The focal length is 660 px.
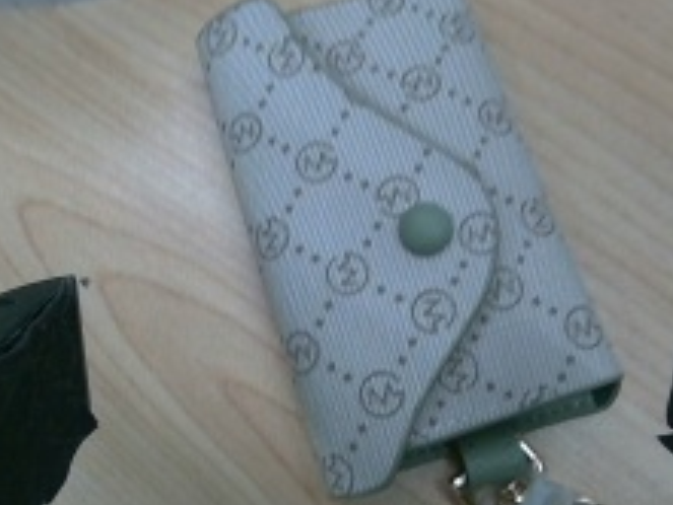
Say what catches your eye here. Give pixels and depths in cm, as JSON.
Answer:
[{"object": "snap button", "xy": [427, 229], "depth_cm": 12.9}]

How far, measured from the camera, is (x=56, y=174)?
0.530 feet

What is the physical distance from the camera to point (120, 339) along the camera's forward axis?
15.1 centimetres

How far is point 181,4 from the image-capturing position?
6.82 inches

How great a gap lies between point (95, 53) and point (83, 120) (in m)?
0.019

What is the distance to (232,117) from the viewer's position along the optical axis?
144 millimetres

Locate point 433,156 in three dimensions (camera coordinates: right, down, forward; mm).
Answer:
(20, -20, 137)

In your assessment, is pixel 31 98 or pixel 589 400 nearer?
pixel 589 400

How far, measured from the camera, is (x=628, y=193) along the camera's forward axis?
0.160 metres

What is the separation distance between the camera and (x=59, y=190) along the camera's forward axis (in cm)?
16.0

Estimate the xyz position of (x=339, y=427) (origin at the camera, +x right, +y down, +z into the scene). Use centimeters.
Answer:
(0.1, 3.3, 12.5)

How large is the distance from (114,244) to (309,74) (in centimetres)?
6.2

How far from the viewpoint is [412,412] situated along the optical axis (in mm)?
124

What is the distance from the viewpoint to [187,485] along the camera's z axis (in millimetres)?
143

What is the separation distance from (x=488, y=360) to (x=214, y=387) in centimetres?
6.1

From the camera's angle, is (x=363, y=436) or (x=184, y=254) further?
(x=184, y=254)

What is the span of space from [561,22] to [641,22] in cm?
2.0
